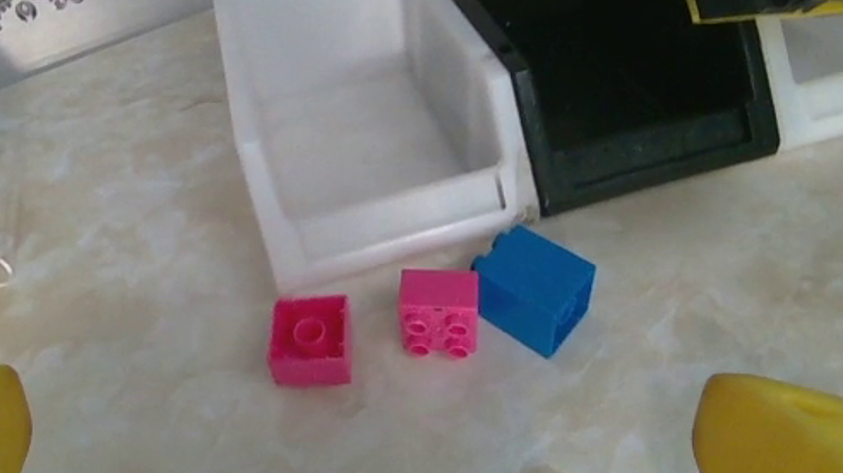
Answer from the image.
Along the viewing direction, how far away is the blue brick seen at column 533, row 283?
Answer: 26.9 centimetres
I'm wondering whether the blue brick seen at column 533, row 283 is less wide than 3 centimetres. (Y/N)
Answer: N
Looking at the picture, what's the actual width of the pink brick seen at column 439, row 300?
Answer: 3.0 centimetres
